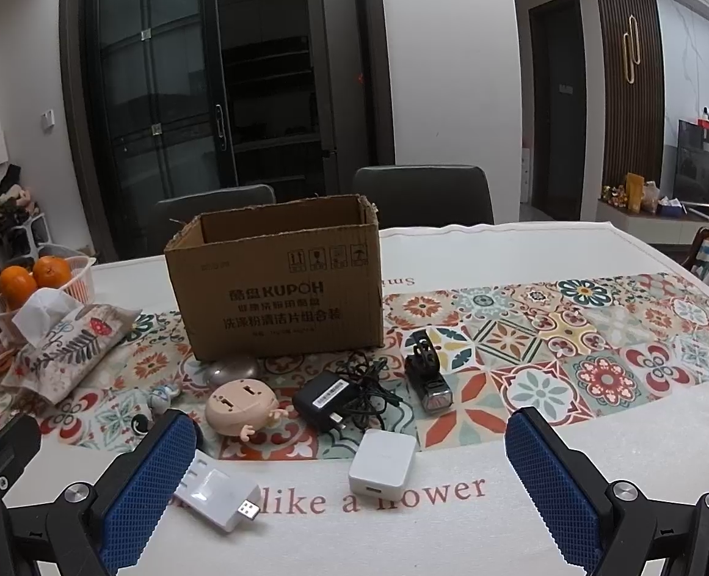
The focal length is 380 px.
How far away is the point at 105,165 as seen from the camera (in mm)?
1533

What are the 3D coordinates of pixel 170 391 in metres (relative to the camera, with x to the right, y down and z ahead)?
(-0.200, 0.111, 0.362)

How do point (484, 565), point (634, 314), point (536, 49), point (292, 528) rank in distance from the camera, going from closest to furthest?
point (484, 565), point (292, 528), point (634, 314), point (536, 49)

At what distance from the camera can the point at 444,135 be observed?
4.833 feet

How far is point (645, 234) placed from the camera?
2.007 m

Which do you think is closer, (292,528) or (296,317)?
(292,528)

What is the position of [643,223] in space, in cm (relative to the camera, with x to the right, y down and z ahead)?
(195.4, -46.1, 197.3)

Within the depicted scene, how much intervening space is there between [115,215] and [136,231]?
6.05 inches

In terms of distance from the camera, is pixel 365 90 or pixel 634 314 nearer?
pixel 634 314

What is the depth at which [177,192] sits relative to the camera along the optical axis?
1648 millimetres

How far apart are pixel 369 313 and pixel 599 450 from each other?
27.7cm

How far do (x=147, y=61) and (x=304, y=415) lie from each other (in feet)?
5.943

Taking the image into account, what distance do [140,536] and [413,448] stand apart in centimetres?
24.1

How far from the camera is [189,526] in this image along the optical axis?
0.769ft

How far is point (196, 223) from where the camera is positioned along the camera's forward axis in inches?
18.23

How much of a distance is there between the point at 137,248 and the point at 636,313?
6.796ft

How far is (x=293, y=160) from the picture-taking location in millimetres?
1861

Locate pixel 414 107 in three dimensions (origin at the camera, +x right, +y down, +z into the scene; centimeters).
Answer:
(24.7, -74.7, 141.5)

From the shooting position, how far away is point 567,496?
0.222 ft

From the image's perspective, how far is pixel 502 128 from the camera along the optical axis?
145.7 cm

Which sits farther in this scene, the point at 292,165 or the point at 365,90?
the point at 292,165

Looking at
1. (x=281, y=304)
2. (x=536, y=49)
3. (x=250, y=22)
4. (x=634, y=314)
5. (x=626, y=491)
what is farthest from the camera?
(x=536, y=49)

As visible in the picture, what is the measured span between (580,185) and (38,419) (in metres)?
3.399
